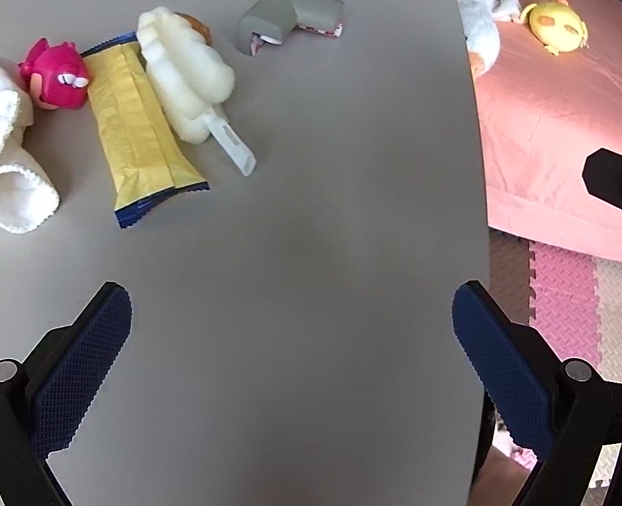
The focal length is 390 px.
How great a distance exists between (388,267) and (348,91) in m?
0.123

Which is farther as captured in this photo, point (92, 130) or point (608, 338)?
point (608, 338)

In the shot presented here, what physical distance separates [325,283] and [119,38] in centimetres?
21.2

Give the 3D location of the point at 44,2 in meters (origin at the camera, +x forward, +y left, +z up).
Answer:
(0.262, 0.264, 0.233)

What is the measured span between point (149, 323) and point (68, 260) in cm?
5.2

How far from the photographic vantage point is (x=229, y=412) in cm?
14.5

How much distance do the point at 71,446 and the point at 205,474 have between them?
0.056m

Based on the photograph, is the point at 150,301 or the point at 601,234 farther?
the point at 601,234

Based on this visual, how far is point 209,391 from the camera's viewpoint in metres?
0.147

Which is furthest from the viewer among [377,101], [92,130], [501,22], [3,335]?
[501,22]

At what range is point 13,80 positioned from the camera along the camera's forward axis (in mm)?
159

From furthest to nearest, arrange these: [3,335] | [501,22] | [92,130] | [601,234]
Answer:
[601,234]
[501,22]
[92,130]
[3,335]

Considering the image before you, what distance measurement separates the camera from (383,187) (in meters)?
0.205

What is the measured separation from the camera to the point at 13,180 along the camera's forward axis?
141 mm

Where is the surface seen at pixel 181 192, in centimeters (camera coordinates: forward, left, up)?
(17.6, 6.0, 2.7)

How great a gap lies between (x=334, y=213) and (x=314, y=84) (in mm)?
98

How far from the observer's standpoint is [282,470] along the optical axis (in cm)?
13.7

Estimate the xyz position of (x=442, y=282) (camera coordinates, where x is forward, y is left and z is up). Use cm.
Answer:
(18.4, -6.3, -1.6)

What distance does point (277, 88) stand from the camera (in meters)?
0.230

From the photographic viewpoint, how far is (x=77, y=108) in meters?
0.197

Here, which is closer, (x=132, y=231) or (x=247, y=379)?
(x=247, y=379)

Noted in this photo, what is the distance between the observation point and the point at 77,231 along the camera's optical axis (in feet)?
0.551

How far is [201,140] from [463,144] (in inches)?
6.24
